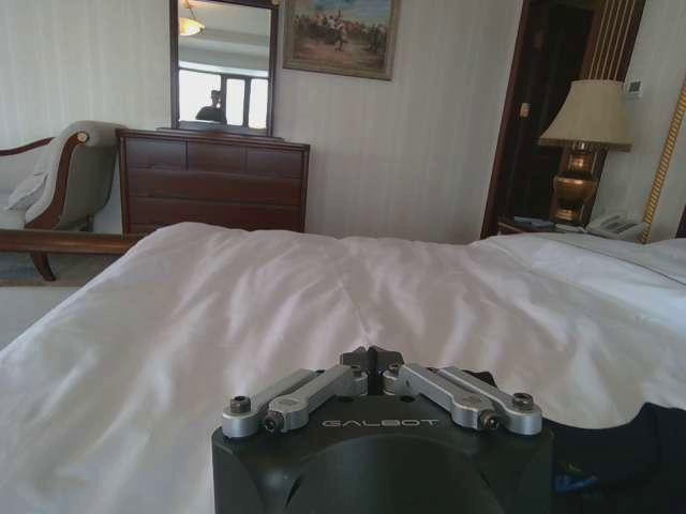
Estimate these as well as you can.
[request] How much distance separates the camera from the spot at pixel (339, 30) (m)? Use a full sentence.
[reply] The spot at pixel (339, 30) appears at a camera distance of 2.99 meters.
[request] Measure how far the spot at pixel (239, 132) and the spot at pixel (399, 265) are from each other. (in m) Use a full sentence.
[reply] A straight line from the spot at pixel (239, 132) to the spot at pixel (399, 265) would be 2.37 meters long.
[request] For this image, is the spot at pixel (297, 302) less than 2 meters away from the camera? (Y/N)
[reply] Y
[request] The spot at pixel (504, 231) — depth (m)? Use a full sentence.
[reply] As far as I can tell, the spot at pixel (504, 231) is 2.30 meters from the camera.
